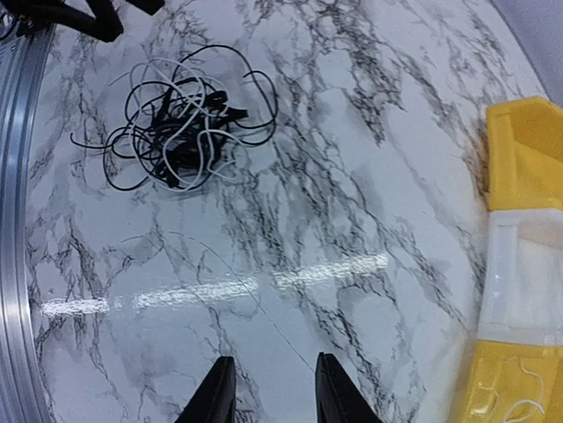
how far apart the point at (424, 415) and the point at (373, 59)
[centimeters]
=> 37.9 cm
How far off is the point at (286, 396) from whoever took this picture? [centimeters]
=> 24.3 cm
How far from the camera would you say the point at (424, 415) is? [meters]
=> 0.241 m
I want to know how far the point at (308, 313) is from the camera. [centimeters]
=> 26.1 cm
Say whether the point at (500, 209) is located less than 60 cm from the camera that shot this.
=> Yep
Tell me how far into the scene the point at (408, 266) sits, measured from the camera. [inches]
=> 10.8 in
